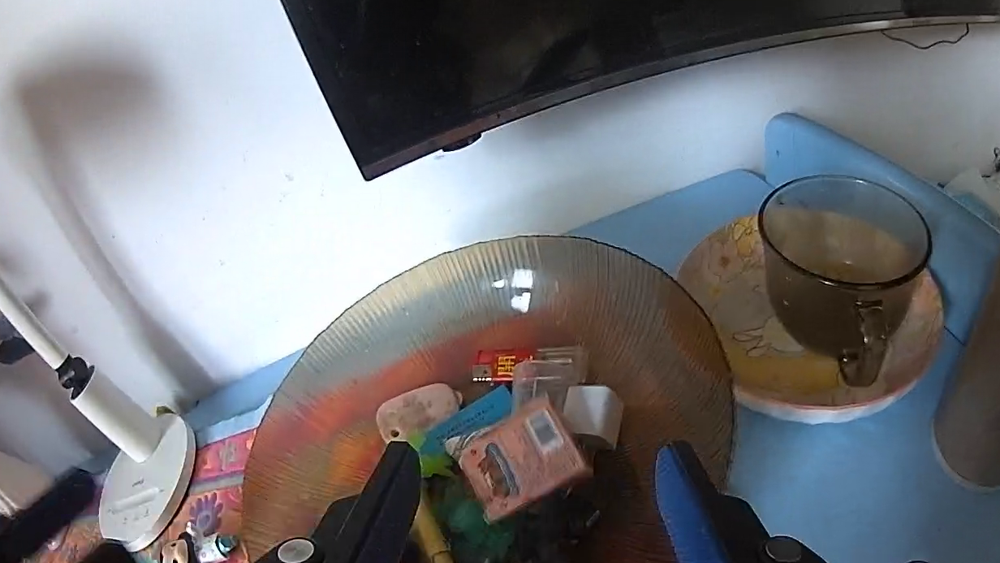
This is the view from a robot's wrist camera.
Prompt: If the photo were rotated 90 degrees counterclockwise, would the yellow tube appear below or above the white desk lamp?
Response: above

Prompt: Of the white desk lamp or the yellow tube, which one would someone be wrong to call the one on the left in this photo?
Response: the yellow tube

